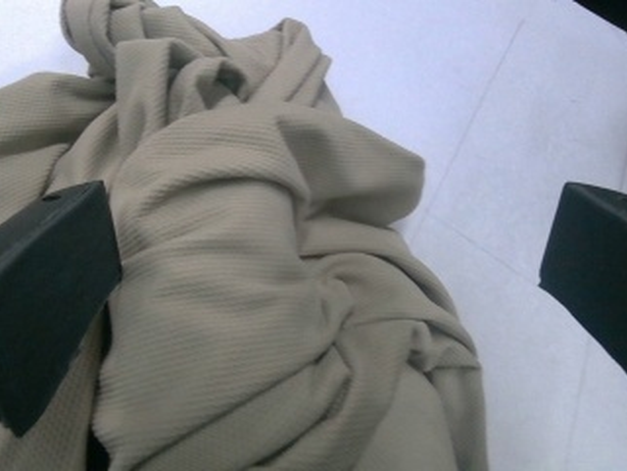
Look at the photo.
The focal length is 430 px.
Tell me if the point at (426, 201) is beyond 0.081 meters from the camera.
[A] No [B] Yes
B
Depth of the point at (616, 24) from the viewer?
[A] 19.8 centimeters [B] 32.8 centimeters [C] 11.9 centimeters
B
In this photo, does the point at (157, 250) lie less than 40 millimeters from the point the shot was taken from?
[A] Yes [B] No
B
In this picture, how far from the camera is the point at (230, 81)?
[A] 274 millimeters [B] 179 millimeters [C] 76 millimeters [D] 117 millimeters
D
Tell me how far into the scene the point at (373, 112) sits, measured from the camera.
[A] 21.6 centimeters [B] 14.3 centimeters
A
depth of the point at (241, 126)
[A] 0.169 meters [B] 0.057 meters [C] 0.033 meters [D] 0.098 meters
D
